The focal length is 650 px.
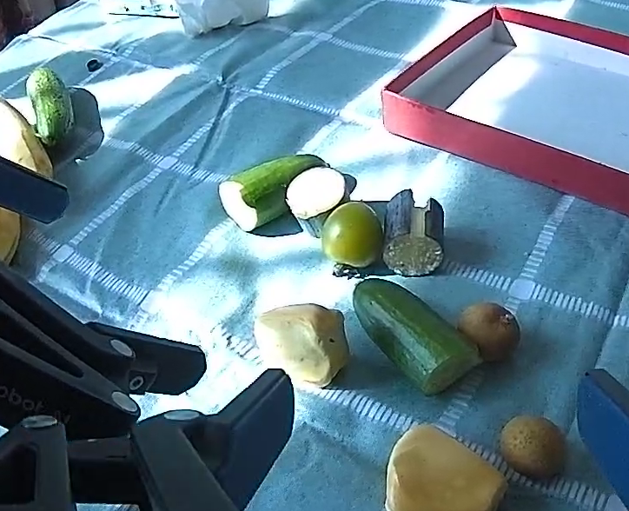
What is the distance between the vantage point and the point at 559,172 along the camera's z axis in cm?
37.9

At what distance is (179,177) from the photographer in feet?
1.485

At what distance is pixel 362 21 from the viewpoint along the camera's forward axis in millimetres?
595

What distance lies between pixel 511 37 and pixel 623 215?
239mm

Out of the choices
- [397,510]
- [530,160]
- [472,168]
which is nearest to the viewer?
[397,510]

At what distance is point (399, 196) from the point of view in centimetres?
36.2

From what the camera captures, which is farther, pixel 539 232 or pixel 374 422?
pixel 539 232

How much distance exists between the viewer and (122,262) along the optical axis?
1.305 ft

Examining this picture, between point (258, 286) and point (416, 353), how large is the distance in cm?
11.2

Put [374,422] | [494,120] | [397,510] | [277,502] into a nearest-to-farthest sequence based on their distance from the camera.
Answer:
[397,510] → [277,502] → [374,422] → [494,120]

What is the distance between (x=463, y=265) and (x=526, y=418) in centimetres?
11.6

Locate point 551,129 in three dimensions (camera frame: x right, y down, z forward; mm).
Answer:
(168, -91, 439)

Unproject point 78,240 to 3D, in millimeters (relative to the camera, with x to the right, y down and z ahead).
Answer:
(-159, -9, 417)

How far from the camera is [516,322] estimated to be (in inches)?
11.92

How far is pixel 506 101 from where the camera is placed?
0.470 meters

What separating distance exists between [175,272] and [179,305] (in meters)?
0.028

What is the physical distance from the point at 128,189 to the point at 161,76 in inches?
6.45

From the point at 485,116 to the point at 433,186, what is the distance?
86mm

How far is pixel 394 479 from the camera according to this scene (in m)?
0.252

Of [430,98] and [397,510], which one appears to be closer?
[397,510]

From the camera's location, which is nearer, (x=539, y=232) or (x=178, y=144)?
(x=539, y=232)

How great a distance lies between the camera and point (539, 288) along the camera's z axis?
1.116 feet

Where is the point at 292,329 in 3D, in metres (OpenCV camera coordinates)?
(-0.010, 0.034, 0.295)
